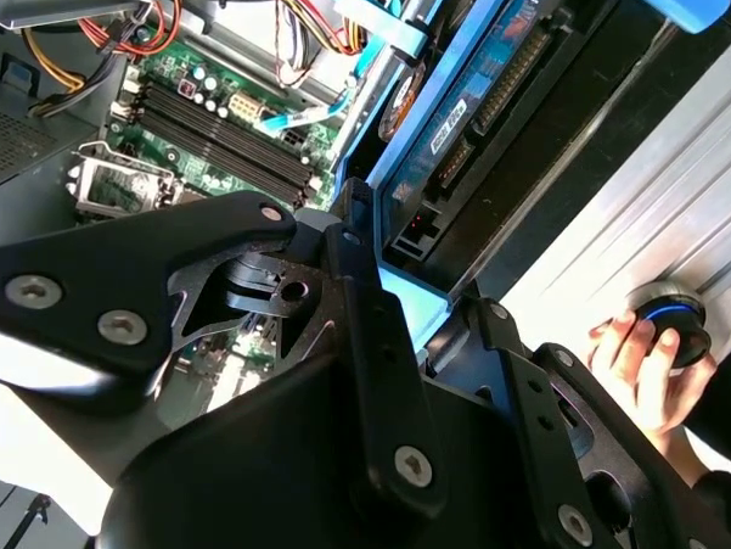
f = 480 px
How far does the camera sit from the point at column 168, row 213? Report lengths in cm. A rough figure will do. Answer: approximately 9 cm
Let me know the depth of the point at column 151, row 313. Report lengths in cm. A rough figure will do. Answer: approximately 7 cm
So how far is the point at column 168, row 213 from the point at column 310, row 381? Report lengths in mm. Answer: approximately 44 mm
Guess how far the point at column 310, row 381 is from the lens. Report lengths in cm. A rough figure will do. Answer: approximately 8 cm
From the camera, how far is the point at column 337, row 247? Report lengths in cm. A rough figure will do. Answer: approximately 11 cm
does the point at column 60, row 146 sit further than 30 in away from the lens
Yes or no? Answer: no
